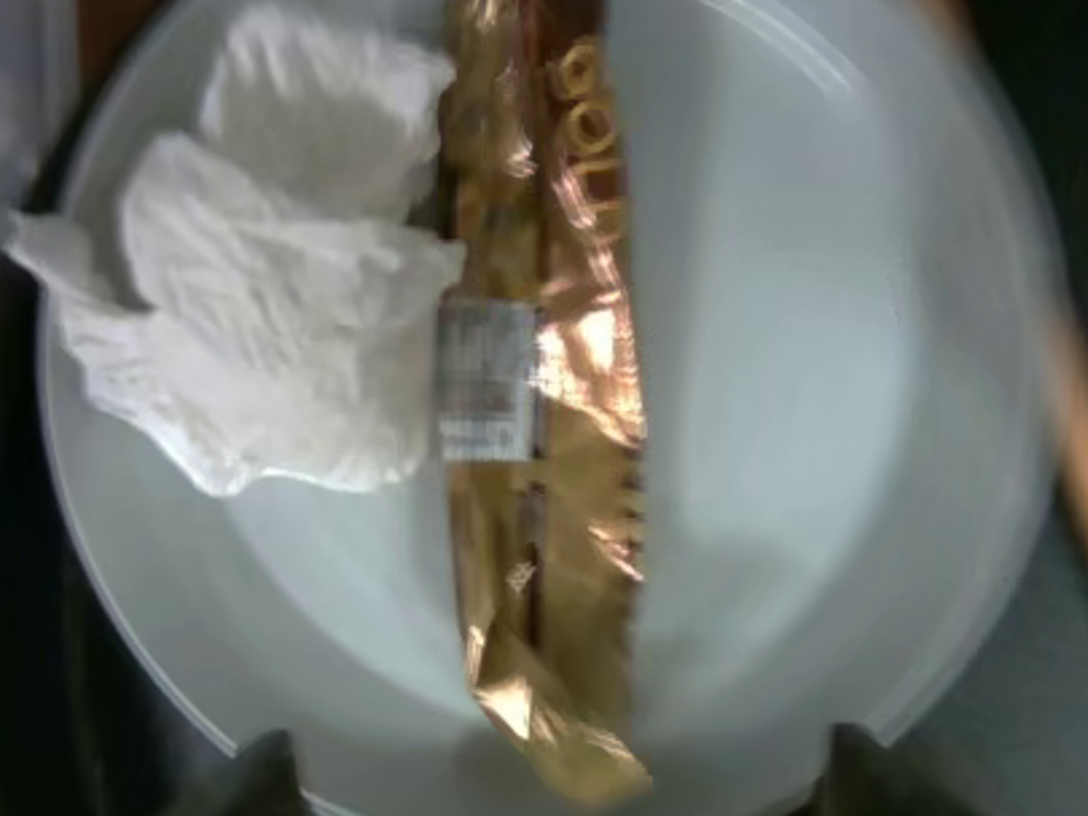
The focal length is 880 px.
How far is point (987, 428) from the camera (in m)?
0.158
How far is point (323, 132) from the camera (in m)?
0.130
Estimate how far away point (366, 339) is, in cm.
13.7
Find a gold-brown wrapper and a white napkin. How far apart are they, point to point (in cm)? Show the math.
Gold-brown wrapper: at (546, 508), depth ≈ 16.7 cm
White napkin: at (264, 371), depth ≈ 13.4 cm
Offset across the image ≈ 4.8 cm
Depth offset = 16.7 - 13.4 = 3.3 cm
Distance = sqrt(offset across the image^2 + depth offset^2) = sqrt(4.8^2 + 3.3^2) = 5.8 cm
